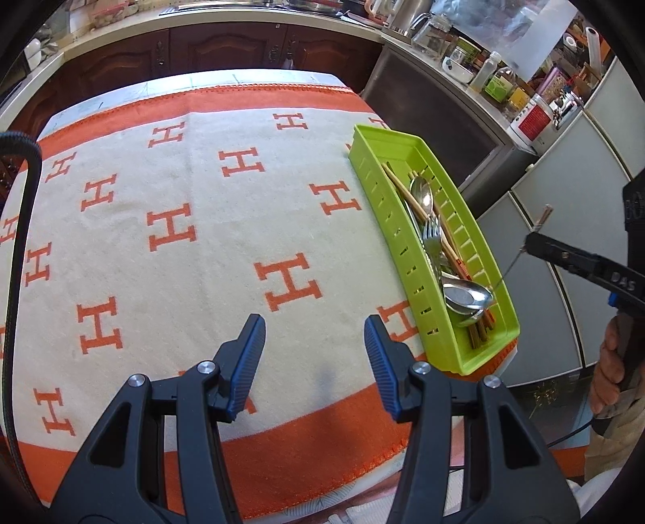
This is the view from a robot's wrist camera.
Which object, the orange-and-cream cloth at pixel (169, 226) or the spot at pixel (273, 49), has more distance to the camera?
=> spot at pixel (273, 49)
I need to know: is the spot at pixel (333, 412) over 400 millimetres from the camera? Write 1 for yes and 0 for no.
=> 0
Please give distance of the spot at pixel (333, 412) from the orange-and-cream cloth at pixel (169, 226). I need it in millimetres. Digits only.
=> 211
